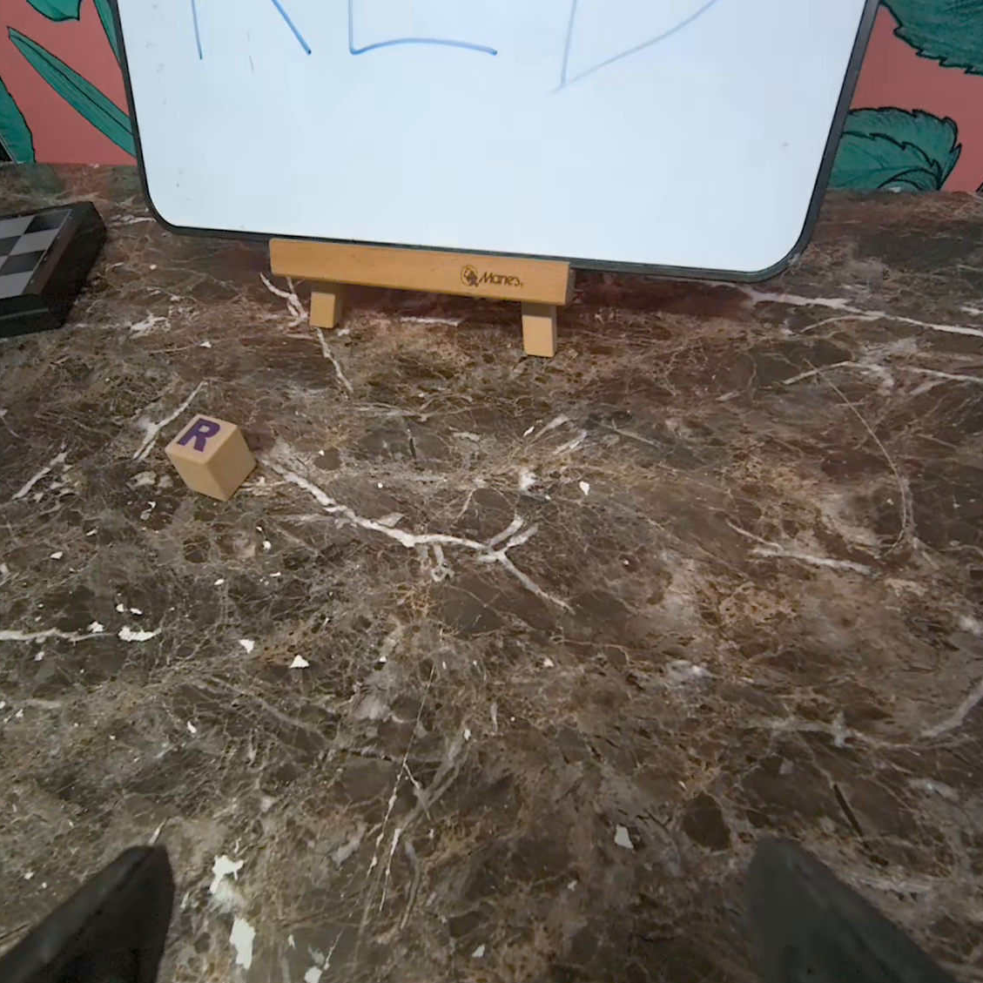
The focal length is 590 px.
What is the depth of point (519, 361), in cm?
37.2
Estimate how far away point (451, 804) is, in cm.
22.4
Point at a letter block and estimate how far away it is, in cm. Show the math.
Position in the image: (211, 454)
Endpoints: (186, 485), (238, 427)
Size in pixels = √((238 - 186)² + (485 - 427)²) = 78 px
Actual size ≈ 4.2 cm
Distance from the camera = focal length · actual size / size in pixels = 590 · 4.2 / 78 = 31.8 cm
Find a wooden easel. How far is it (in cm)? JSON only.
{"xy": [339, 266], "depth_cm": 36.6}
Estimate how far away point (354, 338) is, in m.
0.404
